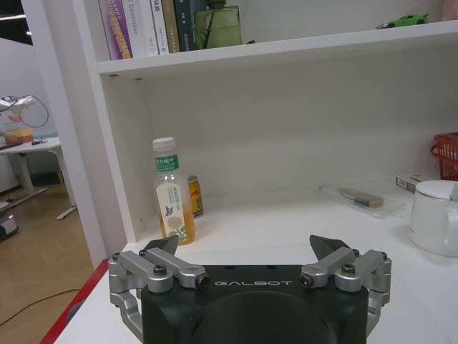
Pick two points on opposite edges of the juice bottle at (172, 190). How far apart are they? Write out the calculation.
Actual size ~ 5.9 cm
Edge pixels: (155, 194), (187, 188)
Size in pixels = sqrt((187 - 155)**2 + (194 - 188)**2) = 33 px
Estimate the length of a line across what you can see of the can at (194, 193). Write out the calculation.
Actual size ~ 9.3 cm
Edge pixels: (192, 176), (198, 215)
Size in pixels = sqrt((198 - 192)**2 + (215 - 176)**2) = 39 px
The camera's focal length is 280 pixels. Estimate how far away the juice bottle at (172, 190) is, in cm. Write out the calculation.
Distance = focal length * actual size / size in pixels = 280 * 5.9 / 33 = 50.1 cm
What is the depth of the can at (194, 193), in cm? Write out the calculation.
Distance = focal length * actual size / size in pixels = 280 * 9.3 / 39 = 66.8 cm
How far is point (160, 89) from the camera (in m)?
0.712
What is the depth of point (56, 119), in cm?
74.0
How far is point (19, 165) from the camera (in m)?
3.341
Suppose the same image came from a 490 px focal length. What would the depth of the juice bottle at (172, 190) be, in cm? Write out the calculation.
Distance = focal length * actual size / size in pixels = 490 * 5.9 / 33 = 87.6 cm
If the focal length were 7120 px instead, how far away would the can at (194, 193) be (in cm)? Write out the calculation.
Distance = focal length * actual size / size in pixels = 7120 * 9.3 / 39 = 1697.8 cm
